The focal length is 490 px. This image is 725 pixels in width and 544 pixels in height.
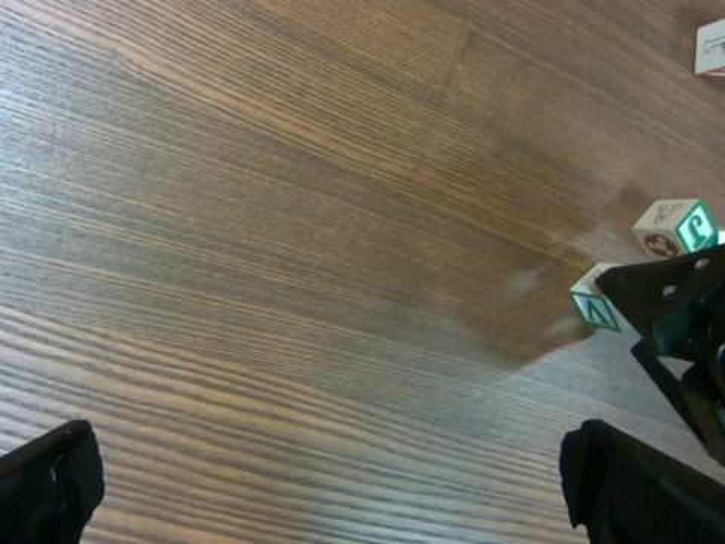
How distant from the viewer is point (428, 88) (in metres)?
0.28

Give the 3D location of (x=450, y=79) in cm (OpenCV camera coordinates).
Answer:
(5.0, -11.0, 28.2)

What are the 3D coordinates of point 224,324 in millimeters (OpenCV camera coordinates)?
(-72, 27, 250)

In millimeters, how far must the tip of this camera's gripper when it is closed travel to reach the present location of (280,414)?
180

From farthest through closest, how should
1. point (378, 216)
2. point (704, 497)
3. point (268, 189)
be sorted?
point (378, 216) → point (268, 189) → point (704, 497)

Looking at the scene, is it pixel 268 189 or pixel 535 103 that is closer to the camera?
pixel 268 189

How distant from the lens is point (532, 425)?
0.33m

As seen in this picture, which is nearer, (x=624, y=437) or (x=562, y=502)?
(x=624, y=437)

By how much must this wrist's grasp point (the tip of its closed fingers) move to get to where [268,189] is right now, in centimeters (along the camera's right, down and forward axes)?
(-4.3, -7.6, 15.6)

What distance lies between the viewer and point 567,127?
312 millimetres

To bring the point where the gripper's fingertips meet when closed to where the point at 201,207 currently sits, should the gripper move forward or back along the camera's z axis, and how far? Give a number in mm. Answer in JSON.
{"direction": "forward", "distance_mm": 146}

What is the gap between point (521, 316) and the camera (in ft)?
1.03

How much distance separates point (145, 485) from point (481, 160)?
0.841 feet

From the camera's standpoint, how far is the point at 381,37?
0.27 metres

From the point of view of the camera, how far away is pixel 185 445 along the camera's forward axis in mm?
249

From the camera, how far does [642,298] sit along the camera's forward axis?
0.25 m

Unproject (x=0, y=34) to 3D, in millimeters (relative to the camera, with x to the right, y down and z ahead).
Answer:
(-158, -104, 205)

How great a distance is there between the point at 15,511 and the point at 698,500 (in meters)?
0.10

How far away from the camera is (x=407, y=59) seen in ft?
0.89

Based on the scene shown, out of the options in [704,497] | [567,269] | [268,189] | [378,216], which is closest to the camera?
[704,497]

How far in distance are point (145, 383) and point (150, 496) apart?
0.06 meters

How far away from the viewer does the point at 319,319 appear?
0.27 metres

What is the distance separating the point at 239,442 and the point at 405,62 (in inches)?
8.87

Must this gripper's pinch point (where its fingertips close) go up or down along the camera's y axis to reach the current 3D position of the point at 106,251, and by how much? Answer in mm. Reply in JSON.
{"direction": "up", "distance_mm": 44}

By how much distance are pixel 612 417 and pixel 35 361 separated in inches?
14.06

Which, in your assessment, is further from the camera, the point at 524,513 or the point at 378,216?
the point at 524,513

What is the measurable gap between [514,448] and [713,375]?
0.461 feet
